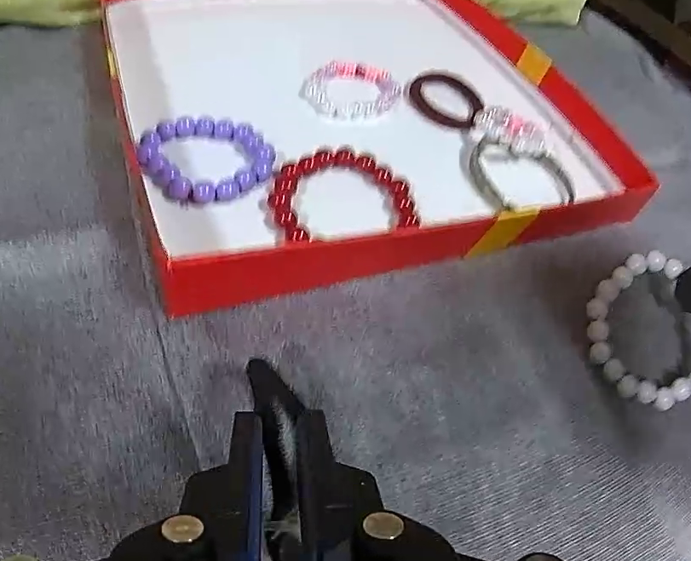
**Question:** I'm trying to tell which is farther from the camera, the spot at pixel (441,282) or the spot at pixel (614,121).
**Answer:** The spot at pixel (614,121)

**Question:** What's the spatial distance between the spot at pixel (441,282) and the spot at pixel (614,121)?
**Answer:** ~10.9 inches

**Question:** Depth comparison between the spot at pixel (296,147) and the spot at pixel (572,154): which is farther?
**Answer:** The spot at pixel (572,154)

**Question:** What's the camera's distance to the spot at pixel (208,287)?
**Answer:** ~6.5 inches

